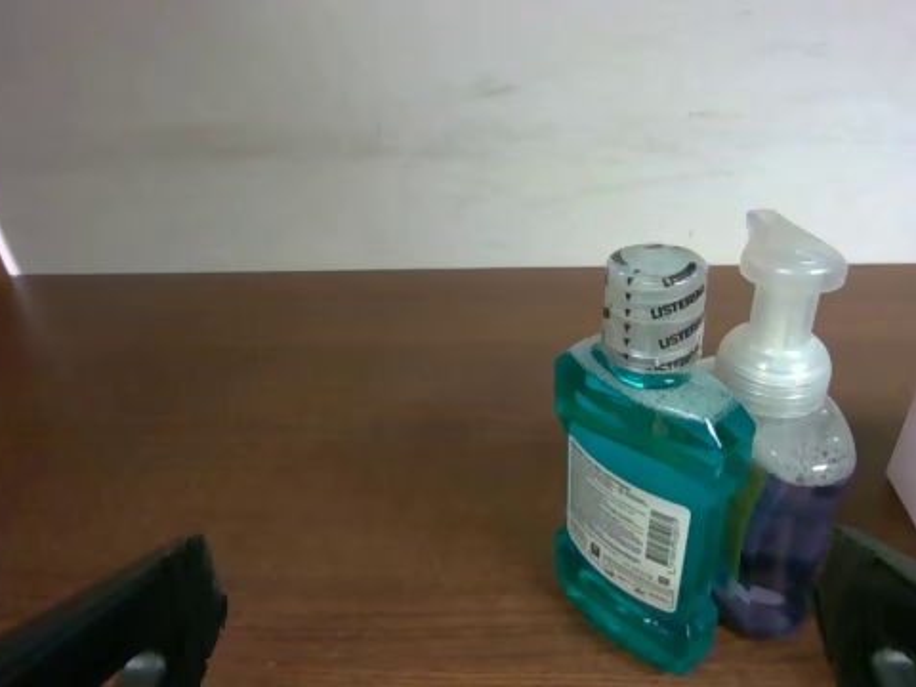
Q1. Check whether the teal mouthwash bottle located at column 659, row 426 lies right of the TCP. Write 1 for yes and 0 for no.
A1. 1

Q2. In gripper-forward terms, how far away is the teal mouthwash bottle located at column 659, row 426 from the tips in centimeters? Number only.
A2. 9.6

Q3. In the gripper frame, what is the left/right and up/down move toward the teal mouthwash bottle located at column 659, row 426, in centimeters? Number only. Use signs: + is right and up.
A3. (4.4, -3.8)

